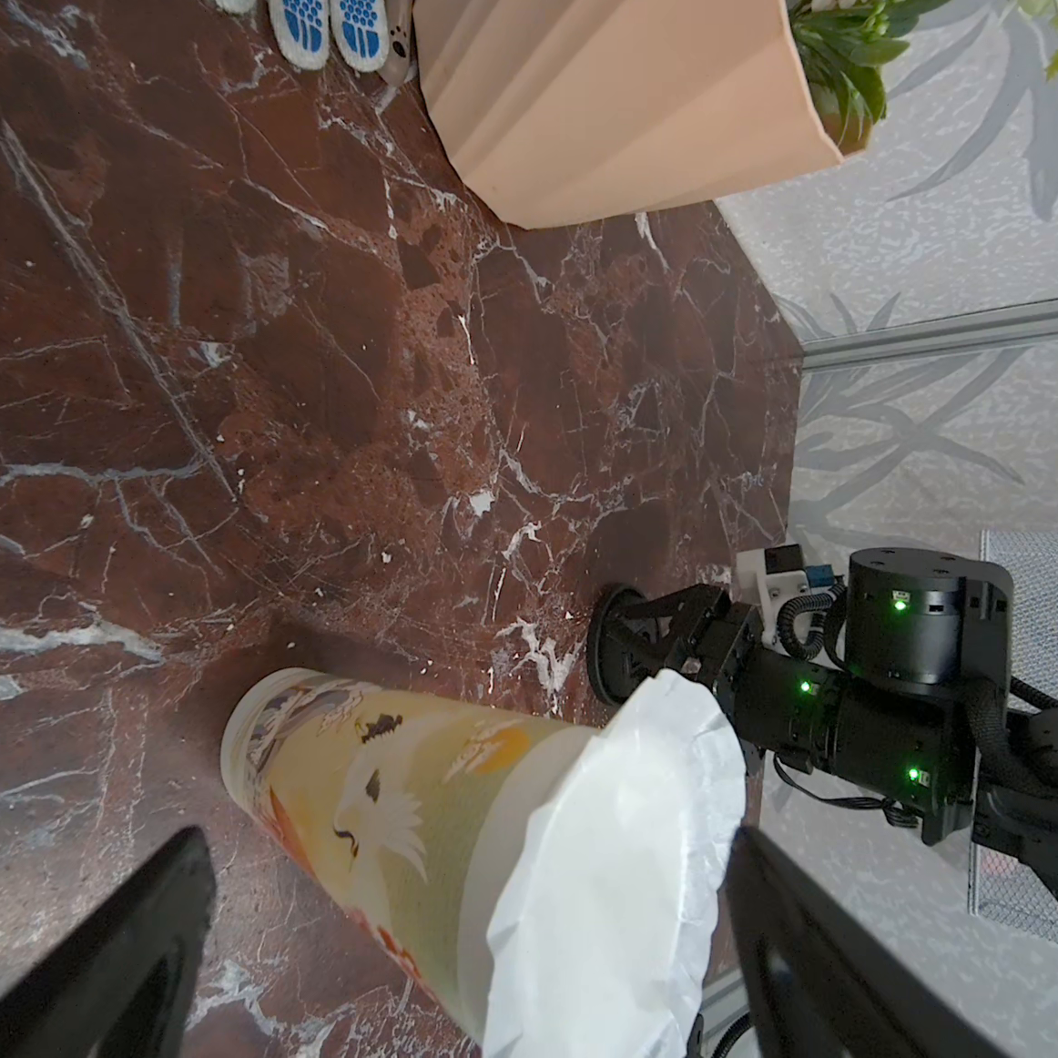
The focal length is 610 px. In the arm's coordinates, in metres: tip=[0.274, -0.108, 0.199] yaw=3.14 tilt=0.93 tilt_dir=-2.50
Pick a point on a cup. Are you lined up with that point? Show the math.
Cup: pixel (401, 787)
Where the gripper would land if lowered vertically: (90, 673)
Gap right in the picture ~ 0.046 m
Gap up in the picture ~ -0.021 m
Picture right, in the arm's axes = (cos(yaw), sin(yaw)) = (cos(3.14), sin(3.14)) = (-1.000, 0.002)
Picture up, in the arm's axes = (-sin(yaw), cos(yaw)) = (-0.002, -1.000)
Move = gap right * picture right + gap up * picture up = 0.046 * (-1.000, 0.002) + (-0.021) * (-0.002, -1.000) = (-0.046, 0.021) m
New position = tip + move = (0.274, -0.108) + (-0.046, 0.021) = (0.228, -0.087) m
Distance to move = sqrt((-0.046)**2 + 0.021**2) = 0.051 m
Lined up (within 0.02 m)? 0.051 >= 0.02, so no
